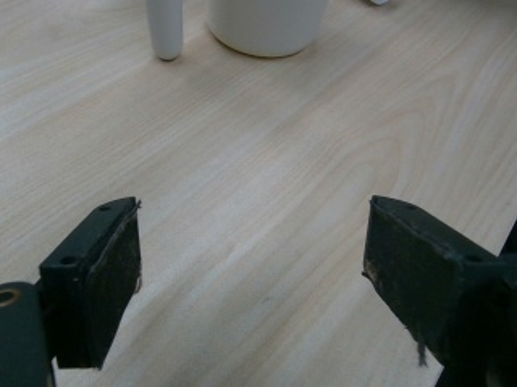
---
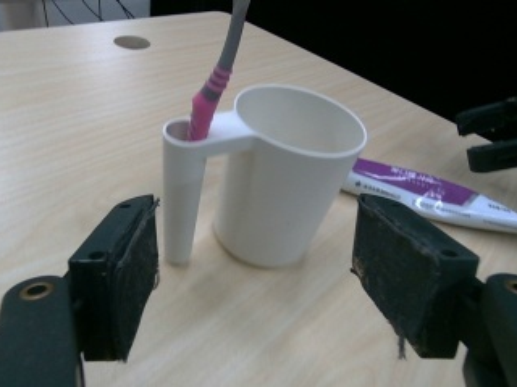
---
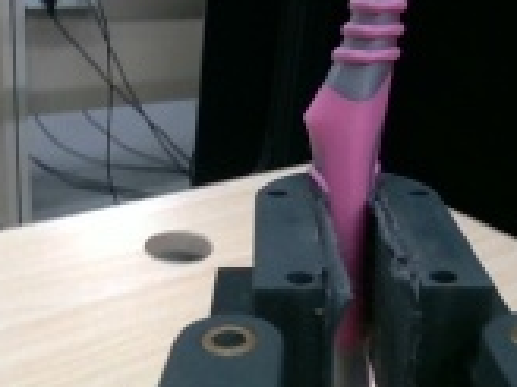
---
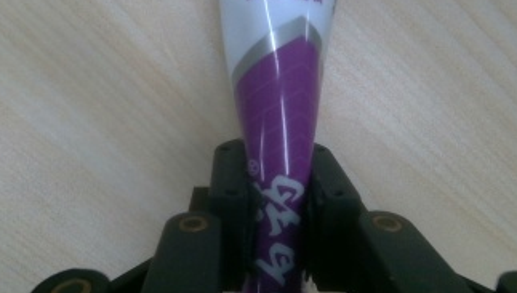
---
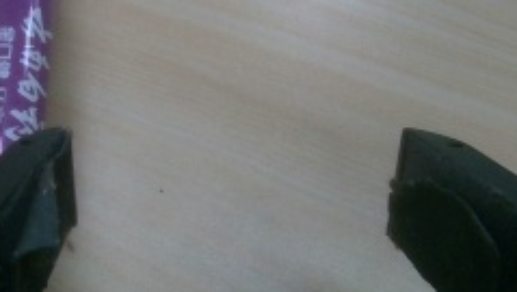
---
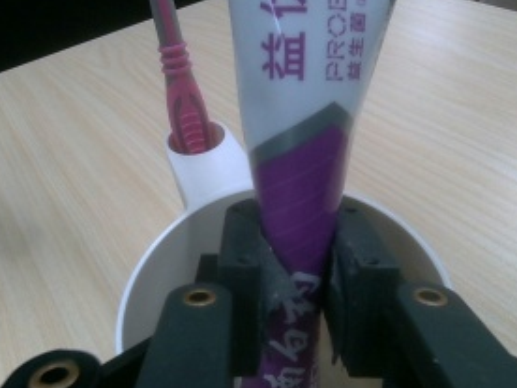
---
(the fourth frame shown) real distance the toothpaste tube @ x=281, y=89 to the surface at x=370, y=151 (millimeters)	54
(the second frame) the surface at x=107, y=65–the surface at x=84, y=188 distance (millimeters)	221
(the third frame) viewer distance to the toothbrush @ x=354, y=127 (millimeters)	103
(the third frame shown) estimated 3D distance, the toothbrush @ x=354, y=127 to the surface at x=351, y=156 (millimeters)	4
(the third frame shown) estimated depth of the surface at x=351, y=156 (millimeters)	105
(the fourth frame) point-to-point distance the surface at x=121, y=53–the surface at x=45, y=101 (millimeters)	29
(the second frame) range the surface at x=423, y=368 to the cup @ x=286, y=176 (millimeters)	142
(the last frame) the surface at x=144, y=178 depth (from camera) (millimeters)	277
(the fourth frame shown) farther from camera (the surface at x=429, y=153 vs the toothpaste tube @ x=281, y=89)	surface at x=429, y=153
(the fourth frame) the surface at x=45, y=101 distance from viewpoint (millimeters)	105
